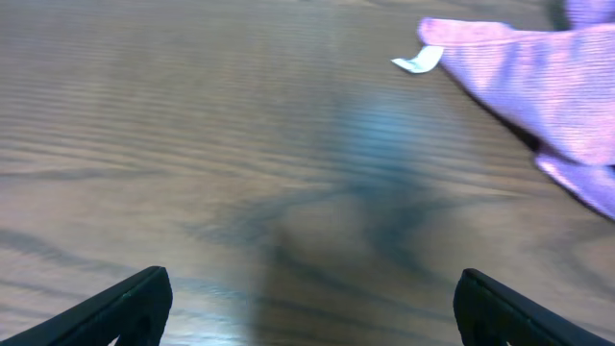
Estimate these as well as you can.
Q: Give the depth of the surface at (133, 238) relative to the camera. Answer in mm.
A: 198 mm
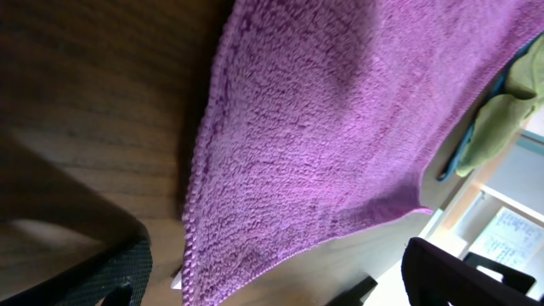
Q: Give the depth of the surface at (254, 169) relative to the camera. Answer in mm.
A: 110 mm
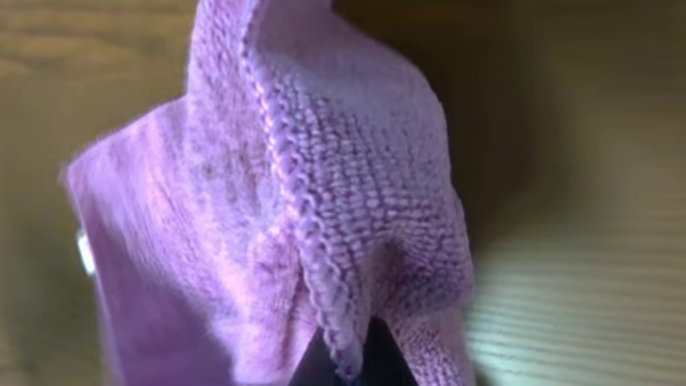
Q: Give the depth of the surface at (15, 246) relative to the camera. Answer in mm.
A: 323 mm
